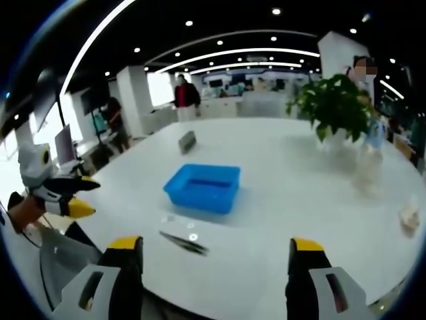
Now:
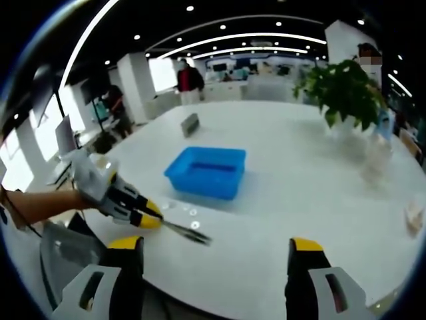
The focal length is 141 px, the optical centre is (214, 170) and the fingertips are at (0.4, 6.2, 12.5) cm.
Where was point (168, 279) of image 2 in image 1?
[166, 285]
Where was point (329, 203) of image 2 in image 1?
[321, 213]
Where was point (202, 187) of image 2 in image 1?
[199, 201]
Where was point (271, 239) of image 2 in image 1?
[266, 248]
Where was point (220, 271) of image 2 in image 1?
[217, 278]
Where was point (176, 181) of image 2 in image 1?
[174, 196]
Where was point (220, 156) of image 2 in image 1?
[216, 173]
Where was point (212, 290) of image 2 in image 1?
[209, 296]
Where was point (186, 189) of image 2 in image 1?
[183, 204]
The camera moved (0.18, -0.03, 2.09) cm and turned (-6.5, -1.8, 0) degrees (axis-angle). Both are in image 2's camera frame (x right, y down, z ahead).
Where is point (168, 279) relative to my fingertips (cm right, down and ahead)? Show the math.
In image 1: (166, 285)
Lens distortion: too large to triangulate
Estimated depth ≈ 17.4 cm
Right of the camera ≈ -7.8 cm
Down from the camera ≈ 18.0 cm
From the fingertips = (right, down, depth) - fingertips = (-7.8, 18.0, 17.4) - (0.4, 6.2, 12.5) = (-8.2, 11.8, 4.9) cm
Would the fingertips close on that exact spot? no
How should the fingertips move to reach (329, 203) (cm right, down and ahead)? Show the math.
In image 1: (321, 213)
Lens distortion: too large to triangulate
Estimated depth ≈ 22.8 cm
Right of the camera ≈ 25.0 cm
Down from the camera ≈ 7.3 cm
From the fingertips = (right, down, depth) - fingertips = (25.0, 7.3, 22.8) - (0.4, 6.2, 12.5) = (24.6, 1.1, 10.3) cm
Would the fingertips close on that exact spot? no
